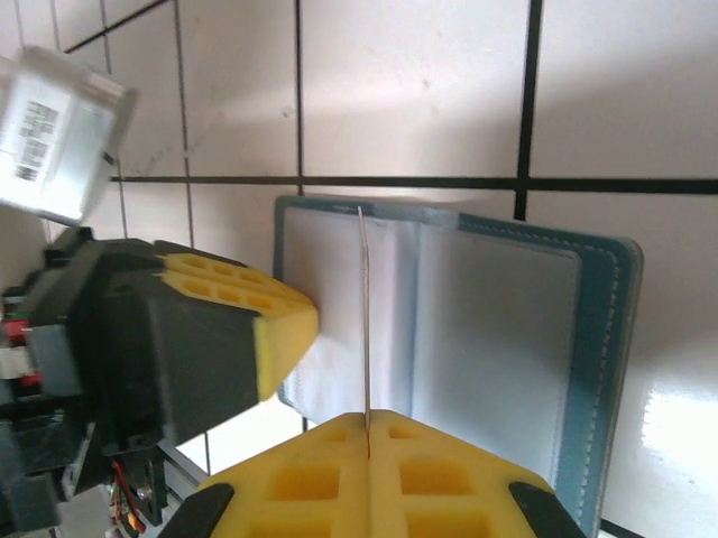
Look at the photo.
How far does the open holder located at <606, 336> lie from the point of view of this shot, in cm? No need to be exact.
11 centimeters
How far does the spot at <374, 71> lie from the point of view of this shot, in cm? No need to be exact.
16 centimeters
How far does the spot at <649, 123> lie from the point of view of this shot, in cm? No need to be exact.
11 centimeters
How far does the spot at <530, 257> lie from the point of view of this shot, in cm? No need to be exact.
12 centimeters
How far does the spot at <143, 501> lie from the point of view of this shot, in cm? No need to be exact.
37 centimeters
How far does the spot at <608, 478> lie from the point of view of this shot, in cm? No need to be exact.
13 centimeters
